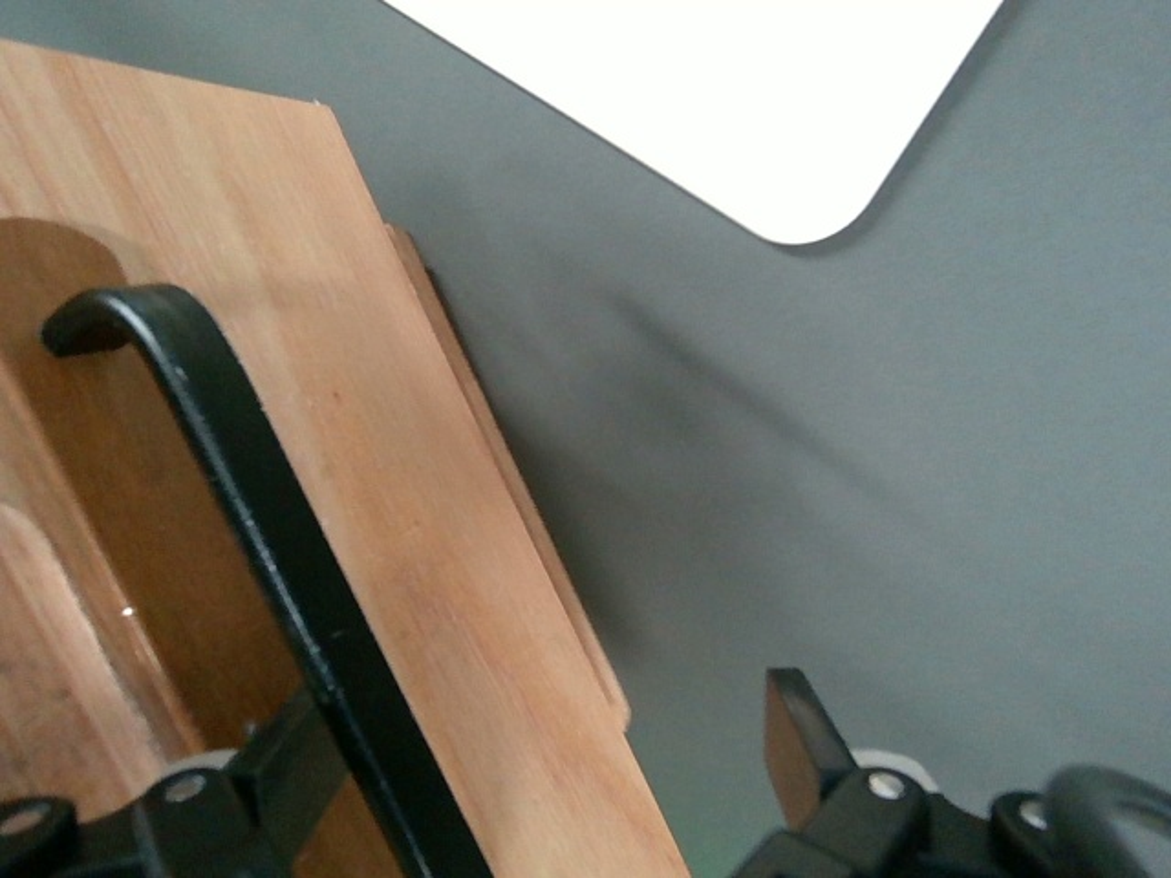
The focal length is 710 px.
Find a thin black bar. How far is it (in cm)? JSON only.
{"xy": [176, 337], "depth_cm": 11.6}
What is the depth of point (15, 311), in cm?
12.9
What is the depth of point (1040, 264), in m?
0.289
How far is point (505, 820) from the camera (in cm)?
18.6
